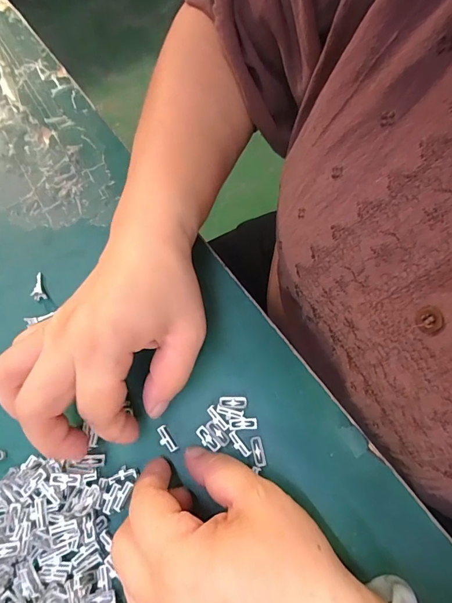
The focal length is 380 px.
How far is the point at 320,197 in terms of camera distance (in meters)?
0.218

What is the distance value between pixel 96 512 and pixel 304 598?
4.86 inches

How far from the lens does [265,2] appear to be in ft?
0.739

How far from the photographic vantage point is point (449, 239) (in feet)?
0.583

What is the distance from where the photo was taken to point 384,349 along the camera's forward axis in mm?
207

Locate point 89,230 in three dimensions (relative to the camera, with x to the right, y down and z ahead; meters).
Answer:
(-0.099, -0.052, 0.277)

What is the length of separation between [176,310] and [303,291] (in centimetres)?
9.4

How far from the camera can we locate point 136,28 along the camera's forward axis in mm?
1387

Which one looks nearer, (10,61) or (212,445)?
(212,445)

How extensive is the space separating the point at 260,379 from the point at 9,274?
19.1 cm

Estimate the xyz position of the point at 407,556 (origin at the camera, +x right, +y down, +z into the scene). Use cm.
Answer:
(9.8, 13.8, 20.5)

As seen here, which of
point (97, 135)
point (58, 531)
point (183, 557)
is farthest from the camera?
point (97, 135)

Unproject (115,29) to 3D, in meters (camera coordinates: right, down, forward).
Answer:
(-0.401, -0.986, 1.378)

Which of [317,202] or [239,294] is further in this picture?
[239,294]

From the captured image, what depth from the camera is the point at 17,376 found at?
189mm

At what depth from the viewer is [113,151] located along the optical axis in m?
0.297

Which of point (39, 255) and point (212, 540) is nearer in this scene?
point (212, 540)

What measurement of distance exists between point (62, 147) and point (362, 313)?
25.7 cm

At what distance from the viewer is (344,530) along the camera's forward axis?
211 millimetres

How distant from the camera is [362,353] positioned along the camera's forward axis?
0.222m

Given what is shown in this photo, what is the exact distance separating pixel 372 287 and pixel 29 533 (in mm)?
232

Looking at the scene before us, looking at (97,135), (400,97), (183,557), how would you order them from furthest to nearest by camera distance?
(97,135), (400,97), (183,557)

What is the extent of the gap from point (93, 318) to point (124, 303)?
15 millimetres
